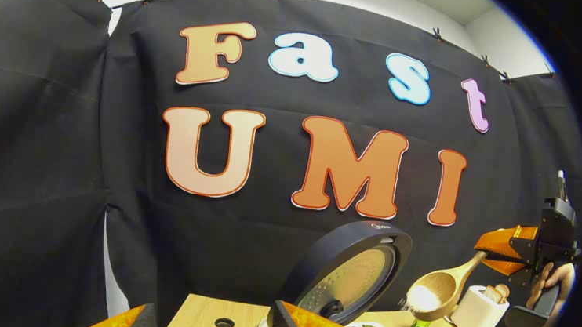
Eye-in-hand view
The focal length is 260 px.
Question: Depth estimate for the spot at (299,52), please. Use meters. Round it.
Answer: 0.79 m

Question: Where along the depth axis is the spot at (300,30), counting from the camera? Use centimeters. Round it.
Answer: 80 cm

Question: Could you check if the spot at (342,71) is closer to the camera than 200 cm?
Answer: yep

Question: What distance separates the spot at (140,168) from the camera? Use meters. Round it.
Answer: 0.81 m

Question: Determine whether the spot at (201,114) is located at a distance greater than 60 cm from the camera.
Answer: yep

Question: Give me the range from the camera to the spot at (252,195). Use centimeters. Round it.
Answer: 76 cm

